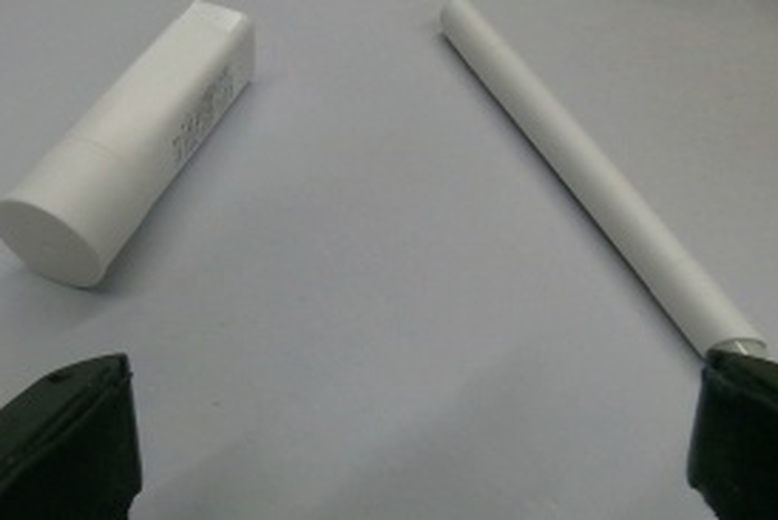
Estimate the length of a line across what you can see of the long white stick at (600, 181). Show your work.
Real span: about 1.2 cm
Opposite edges: (579, 200), (616, 169)
Apparent span = sqrt((616 - 579)^2 + (200 - 169)^2) = 48 px
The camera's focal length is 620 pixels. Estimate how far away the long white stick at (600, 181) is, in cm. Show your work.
Distance = focal length * real span / apparent span = 620 * 1.2 / 48 = 15.5 cm
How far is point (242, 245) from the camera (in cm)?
15.3
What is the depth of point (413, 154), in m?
0.18
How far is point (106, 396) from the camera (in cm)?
8.0
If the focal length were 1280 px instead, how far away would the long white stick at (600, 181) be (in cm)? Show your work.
Distance = focal length * real span / apparent span = 1280 * 1.2 / 48 = 32.0 cm
